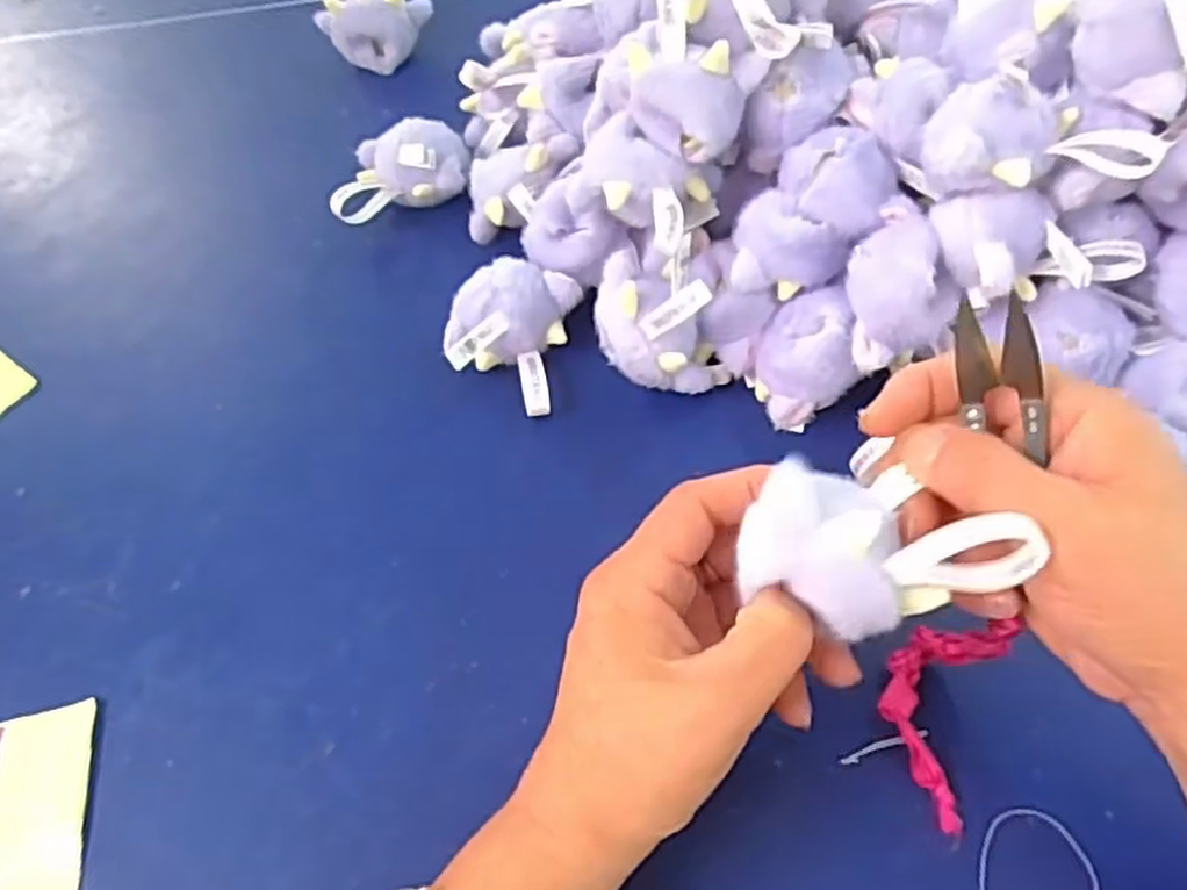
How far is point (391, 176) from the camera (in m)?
0.505
